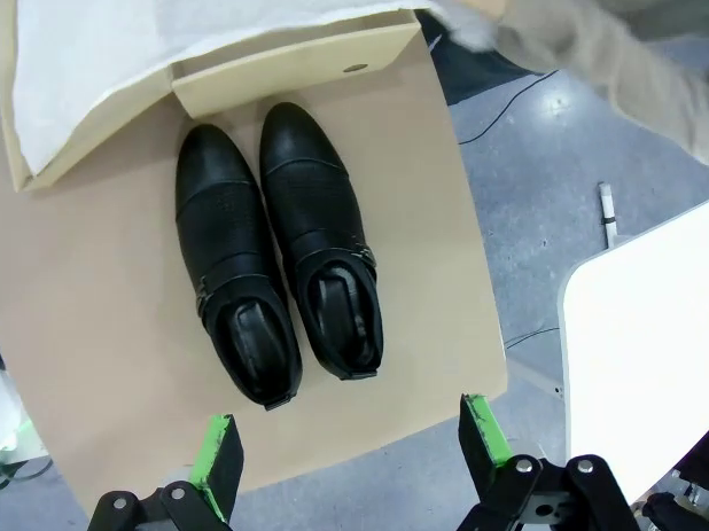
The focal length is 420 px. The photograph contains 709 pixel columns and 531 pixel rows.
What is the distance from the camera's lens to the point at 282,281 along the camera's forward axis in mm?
362

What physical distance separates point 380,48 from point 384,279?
239 millimetres

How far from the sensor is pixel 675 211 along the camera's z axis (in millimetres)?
1657

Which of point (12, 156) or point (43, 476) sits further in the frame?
point (43, 476)

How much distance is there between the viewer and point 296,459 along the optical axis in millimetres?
452

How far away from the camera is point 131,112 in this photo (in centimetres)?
28.9

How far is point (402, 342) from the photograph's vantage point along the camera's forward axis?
0.464m

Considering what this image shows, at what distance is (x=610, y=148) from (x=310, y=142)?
169.0 centimetres

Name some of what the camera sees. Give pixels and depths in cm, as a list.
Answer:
- shoes (316,209): 36.3 cm

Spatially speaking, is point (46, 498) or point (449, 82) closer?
point (449, 82)

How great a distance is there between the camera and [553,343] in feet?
5.107

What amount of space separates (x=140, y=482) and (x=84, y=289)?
243 mm

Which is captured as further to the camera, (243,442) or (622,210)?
(622,210)

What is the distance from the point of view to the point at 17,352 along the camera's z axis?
368mm

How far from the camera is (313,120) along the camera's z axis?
0.394m

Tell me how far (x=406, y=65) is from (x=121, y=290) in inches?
15.64

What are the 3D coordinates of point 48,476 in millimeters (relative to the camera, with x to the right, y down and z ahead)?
(-1262, 862, 1221)

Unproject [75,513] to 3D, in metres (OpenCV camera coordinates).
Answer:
(-1.193, 1.049, 1.258)
